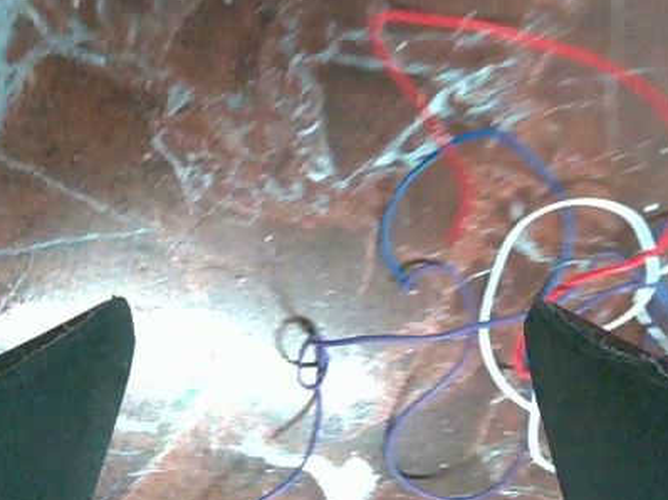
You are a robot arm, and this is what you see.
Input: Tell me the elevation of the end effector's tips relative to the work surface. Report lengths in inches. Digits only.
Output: 2.6
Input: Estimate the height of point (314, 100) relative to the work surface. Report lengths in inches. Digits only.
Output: 0.0
